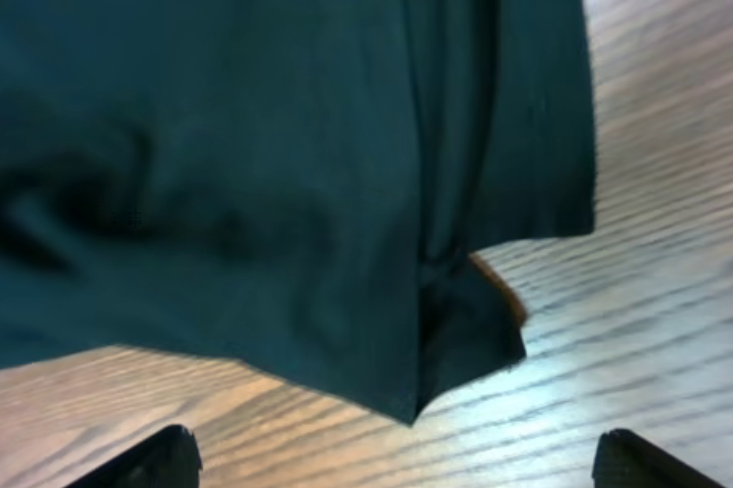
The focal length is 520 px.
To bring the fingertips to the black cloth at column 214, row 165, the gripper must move 2.5 inches left, 1.1 inches up and 4.2 inches forward.
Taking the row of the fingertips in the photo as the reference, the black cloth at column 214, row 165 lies above it.
